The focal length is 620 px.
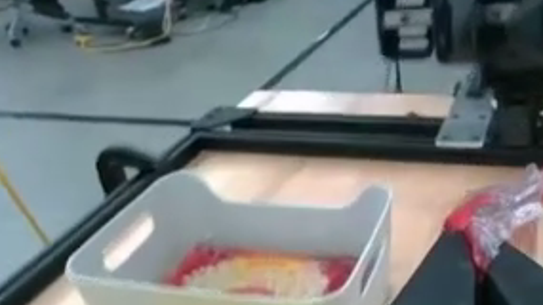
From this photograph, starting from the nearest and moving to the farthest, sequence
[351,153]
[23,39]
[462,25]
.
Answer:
[462,25], [351,153], [23,39]

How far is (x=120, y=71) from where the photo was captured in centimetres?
389.7

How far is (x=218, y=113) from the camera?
2.581ft

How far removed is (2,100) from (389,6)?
3698mm

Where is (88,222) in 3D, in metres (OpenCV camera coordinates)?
(-0.162, 0.064, 0.615)

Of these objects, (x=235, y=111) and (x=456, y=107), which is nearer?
(x=456, y=107)

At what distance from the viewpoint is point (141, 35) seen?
4.497m

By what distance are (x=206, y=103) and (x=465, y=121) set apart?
8.677 feet

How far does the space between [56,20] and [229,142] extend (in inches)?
177.98

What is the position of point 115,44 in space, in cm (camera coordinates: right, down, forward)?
(-101.8, -73.0, 449.1)

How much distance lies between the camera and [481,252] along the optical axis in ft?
0.301

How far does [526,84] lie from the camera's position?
0.556m

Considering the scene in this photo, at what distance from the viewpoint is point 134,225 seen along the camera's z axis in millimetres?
499

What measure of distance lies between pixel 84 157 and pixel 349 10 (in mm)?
2256

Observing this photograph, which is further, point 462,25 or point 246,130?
point 246,130

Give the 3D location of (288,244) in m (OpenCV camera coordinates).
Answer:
(0.015, 0.073, 0.496)

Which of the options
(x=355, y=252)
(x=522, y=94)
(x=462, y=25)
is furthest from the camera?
(x=522, y=94)

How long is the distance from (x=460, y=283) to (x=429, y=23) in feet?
1.062

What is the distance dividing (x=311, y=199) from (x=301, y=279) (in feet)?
0.533

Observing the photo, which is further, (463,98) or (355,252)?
(463,98)

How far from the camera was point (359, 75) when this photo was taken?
10.400ft

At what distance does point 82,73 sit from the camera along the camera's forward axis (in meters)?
4.004

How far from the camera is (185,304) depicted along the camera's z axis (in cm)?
39.1
